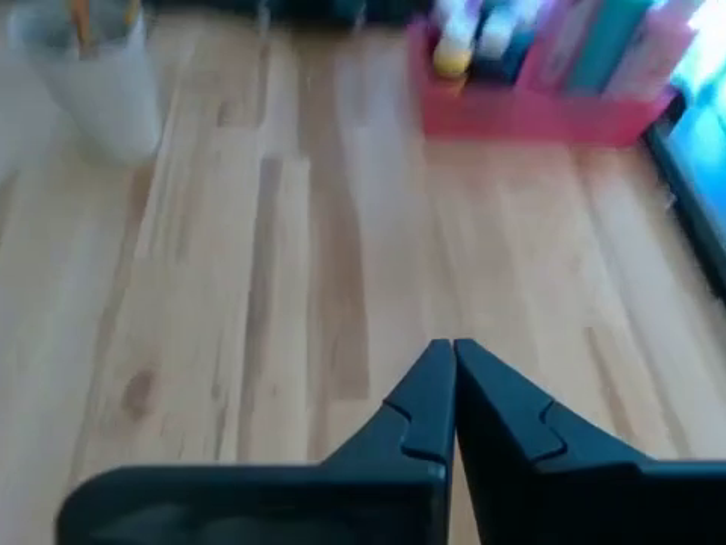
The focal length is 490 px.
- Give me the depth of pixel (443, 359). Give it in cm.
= 9.0
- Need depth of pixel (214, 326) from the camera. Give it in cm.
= 36.8
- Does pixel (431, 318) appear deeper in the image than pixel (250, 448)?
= yes
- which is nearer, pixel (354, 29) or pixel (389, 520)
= pixel (389, 520)
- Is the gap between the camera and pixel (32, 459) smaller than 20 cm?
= no
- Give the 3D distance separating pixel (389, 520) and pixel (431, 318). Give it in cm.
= 35.2
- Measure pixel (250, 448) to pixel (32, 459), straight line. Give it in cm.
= 12.6
